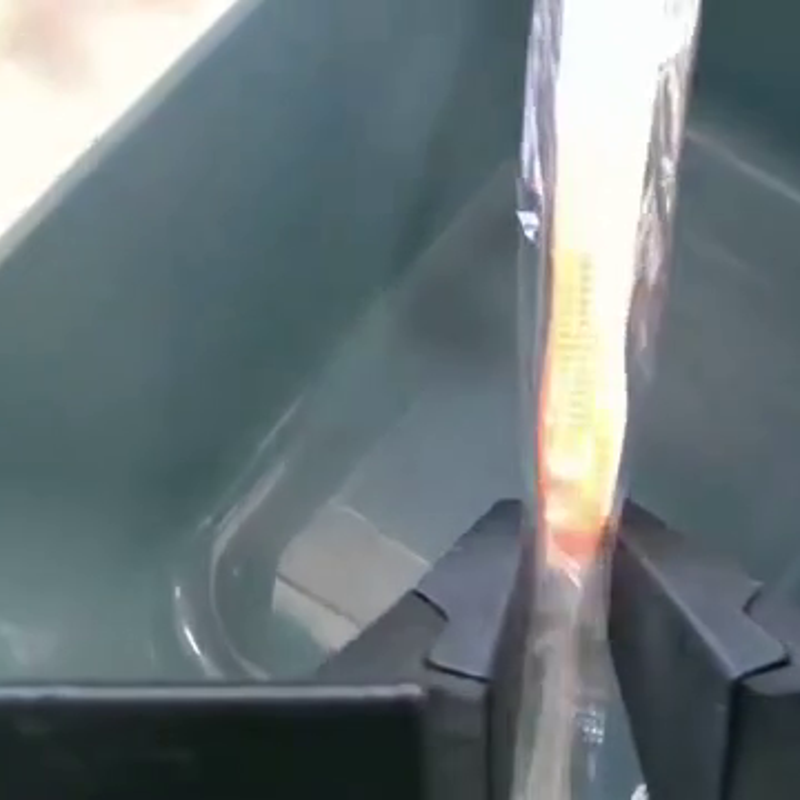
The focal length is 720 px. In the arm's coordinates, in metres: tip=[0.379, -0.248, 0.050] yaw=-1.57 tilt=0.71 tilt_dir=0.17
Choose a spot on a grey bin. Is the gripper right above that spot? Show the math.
Grey bin: at (112, 334)
Where the gripper would land: (573, 522)
Gap right in the picture: about -0.077 m
Gap up in the picture: about 0.032 m
Picture right, in the arm's axes = (cos(yaw), sin(yaw)) = (cos(-1.57), sin(-1.57)) = (0.001, -1.000)
Picture up, in the arm's axes = (-sin(yaw), cos(yaw)) = (1.000, 0.001)
Move = gap right * picture right + gap up * picture up = -0.077 * (0.001, -1.000) + 0.032 * (1.000, 0.001) = (0.032, 0.077) m
Goal = tip + move = (0.379, -0.248) + (0.032, 0.077) = (0.411, -0.171) m
Length of the move = sqrt(0.032^2 + 0.077^2) = 0.083 m
Lined up (within 0.02 m)? 0.083 >= 0.02, so no
